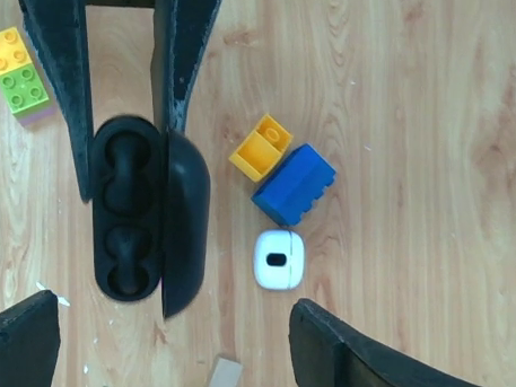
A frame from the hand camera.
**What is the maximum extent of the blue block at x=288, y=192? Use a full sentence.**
Physically, the blue block at x=288, y=192 is about 69 millimeters in length.

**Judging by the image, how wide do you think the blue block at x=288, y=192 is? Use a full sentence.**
The blue block at x=288, y=192 has a width of 45 millimeters.

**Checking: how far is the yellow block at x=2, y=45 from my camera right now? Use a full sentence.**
Relative to the camera, the yellow block at x=2, y=45 sits at a depth of 381 millimeters.

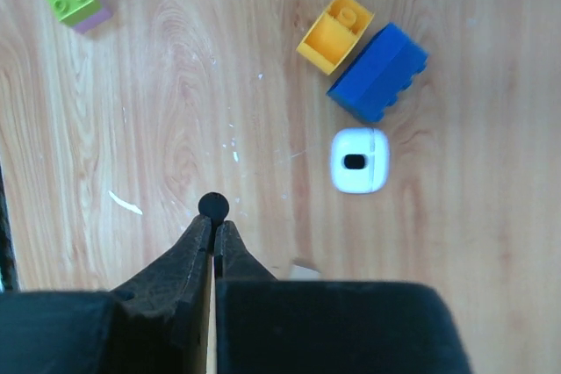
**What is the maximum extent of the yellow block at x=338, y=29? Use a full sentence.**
Physically, the yellow block at x=338, y=29 is about 53 millimeters in length.

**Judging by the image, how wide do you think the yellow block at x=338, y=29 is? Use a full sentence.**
The yellow block at x=338, y=29 has a width of 33 millimeters.

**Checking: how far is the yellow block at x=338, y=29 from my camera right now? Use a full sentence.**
Relative to the camera, the yellow block at x=338, y=29 sits at a depth of 262 millimeters.

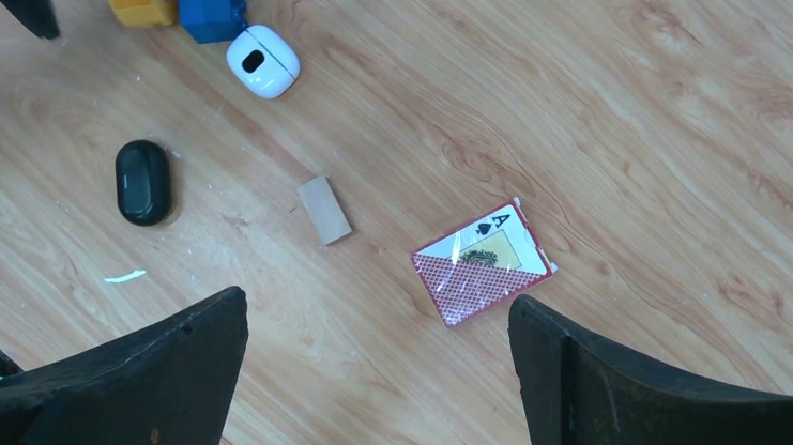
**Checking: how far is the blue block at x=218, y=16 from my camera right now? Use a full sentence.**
Relative to the camera, the blue block at x=218, y=16 sits at a depth of 341 millimeters.

